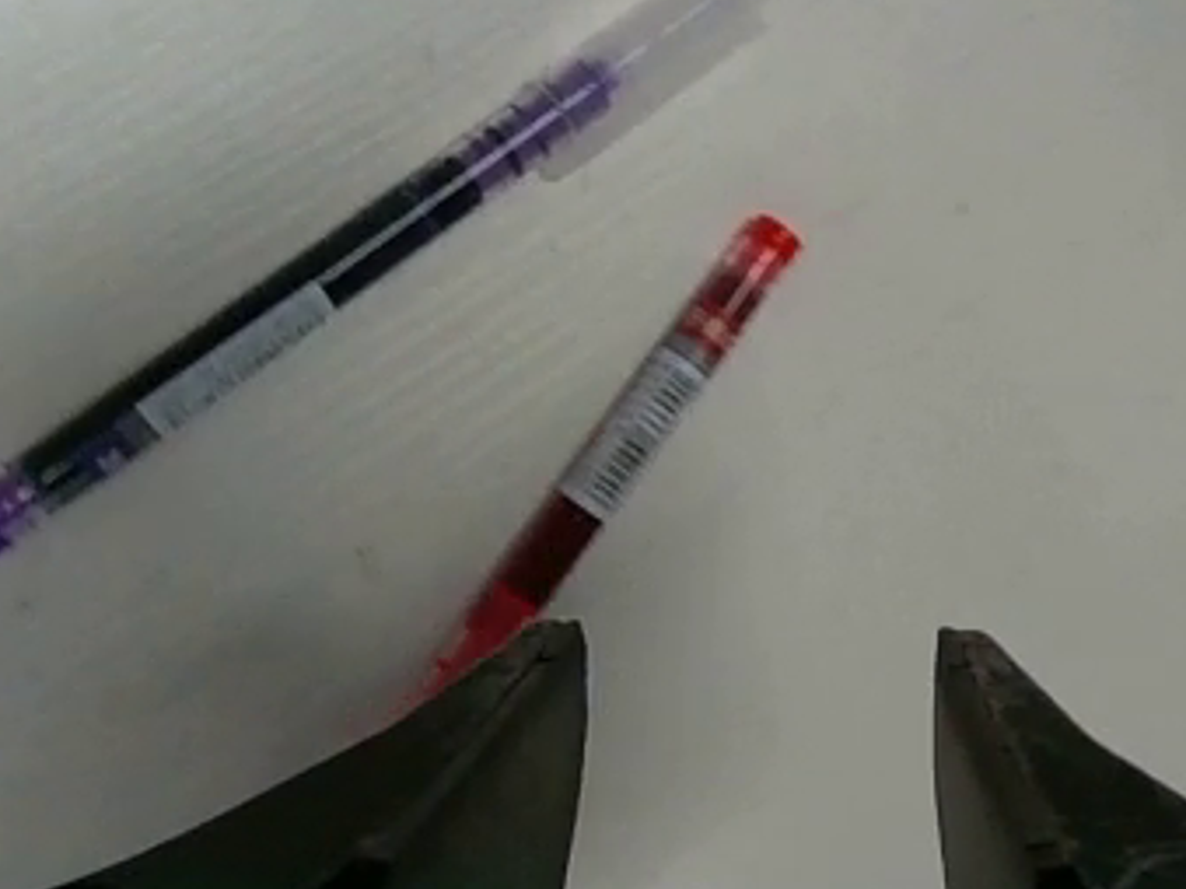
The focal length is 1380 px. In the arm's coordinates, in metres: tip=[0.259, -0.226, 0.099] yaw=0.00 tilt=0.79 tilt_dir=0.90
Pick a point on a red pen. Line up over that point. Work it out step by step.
Red pen: pixel (655, 400)
Spot straight below the gripper: (481, 469)
Offset right in the picture ≈ 0.028 m
Offset up in the picture ≈ 0.009 m
Picture right, in the arm's axes = (cos(yaw), sin(yaw)) = (cos(0.00), sin(0.00)) = (1.000, 0.000)
Picture up, in the arm's axes = (-sin(yaw), cos(yaw)) = (0.000, 1.000)
Move = offset right * picture right + offset up * picture up = 0.028 * (1.000, 0.000) + 0.009 * (0.000, 1.000) = (0.028, 0.009) m
Goal = tip + move = (0.259, -0.226) + (0.028, 0.009) = (0.287, -0.217) m
Length of the move = sqrt(0.028^2 + 0.009^2) = 0.029 m
Lined up already (within 0.02 m)? 0.029 >= 0.02, so no
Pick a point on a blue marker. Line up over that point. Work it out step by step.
Blue marker: pixel (694, 19)
Spot straight below the gripper: (481, 469)
Offset right in the picture ≈ 0.039 m
Offset up in the picture ≈ 0.069 m
Picture right, in the arm's axes = (cos(yaw), sin(yaw)) = (cos(0.00), sin(0.00)) = (1.000, 0.000)
Picture up, in the arm's axes = (-sin(yaw), cos(yaw)) = (0.000, 1.000)
Move = offset right * picture right + offset up * picture up = 0.039 * (1.000, 0.000) + 0.069 * (0.000, 1.000) = (0.039, 0.069) m
Goal = tip + move = (0.259, -0.226) + (0.039, 0.069) = (0.298, -0.157) m
Length of the move = sqrt(0.039^2 + 0.069^2) = 0.079 m
Lined up already (within 0.02 m)? 0.079 >= 0.02, so no
